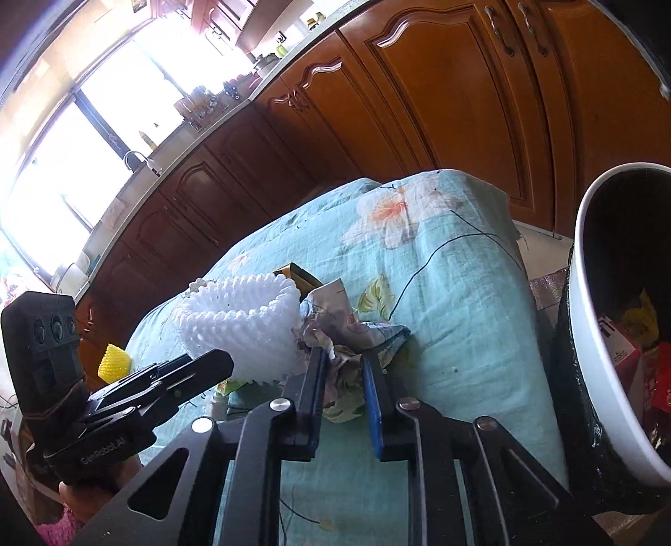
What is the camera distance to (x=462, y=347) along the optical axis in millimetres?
114

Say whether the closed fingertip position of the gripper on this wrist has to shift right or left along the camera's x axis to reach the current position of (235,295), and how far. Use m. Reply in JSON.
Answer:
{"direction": "left", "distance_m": 0.060}

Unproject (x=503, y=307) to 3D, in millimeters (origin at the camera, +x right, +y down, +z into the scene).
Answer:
(84, 10, 114)

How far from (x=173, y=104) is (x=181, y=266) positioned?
1.118 meters

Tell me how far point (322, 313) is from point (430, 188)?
0.521 ft

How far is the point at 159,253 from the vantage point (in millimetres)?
1130

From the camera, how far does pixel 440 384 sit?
110 mm

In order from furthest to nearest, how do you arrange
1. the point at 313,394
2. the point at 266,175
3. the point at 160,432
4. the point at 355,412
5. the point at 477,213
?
1. the point at 266,175
2. the point at 160,432
3. the point at 477,213
4. the point at 355,412
5. the point at 313,394

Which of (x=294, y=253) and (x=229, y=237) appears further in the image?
(x=229, y=237)

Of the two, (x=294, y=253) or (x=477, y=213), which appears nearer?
(x=477, y=213)

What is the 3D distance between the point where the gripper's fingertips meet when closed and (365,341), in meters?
0.018

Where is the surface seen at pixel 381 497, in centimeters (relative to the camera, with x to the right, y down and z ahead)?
(1.9, 9.7, 9.0)

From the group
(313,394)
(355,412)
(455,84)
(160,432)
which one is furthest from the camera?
(455,84)

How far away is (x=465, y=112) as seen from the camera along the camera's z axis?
1.484 ft

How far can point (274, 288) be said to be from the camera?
136 mm

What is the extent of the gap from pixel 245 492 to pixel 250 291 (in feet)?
0.351

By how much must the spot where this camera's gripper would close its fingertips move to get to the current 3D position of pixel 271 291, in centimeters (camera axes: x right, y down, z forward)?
(-3.8, -3.5, 0.6)

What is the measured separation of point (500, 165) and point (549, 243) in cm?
23.7

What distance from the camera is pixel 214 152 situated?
1.090m

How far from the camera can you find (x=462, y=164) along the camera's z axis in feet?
1.986

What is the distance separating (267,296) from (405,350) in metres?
0.079

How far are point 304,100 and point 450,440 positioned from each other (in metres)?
1.095

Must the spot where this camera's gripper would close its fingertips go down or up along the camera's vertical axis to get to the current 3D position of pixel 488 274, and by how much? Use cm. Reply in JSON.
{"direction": "up", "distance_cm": 4.4}

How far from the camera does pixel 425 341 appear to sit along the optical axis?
0.128 m

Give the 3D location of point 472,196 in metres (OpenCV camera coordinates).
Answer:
(0.109, -0.075, 0.185)

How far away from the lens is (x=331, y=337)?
11.8cm

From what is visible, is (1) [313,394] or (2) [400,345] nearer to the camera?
(1) [313,394]
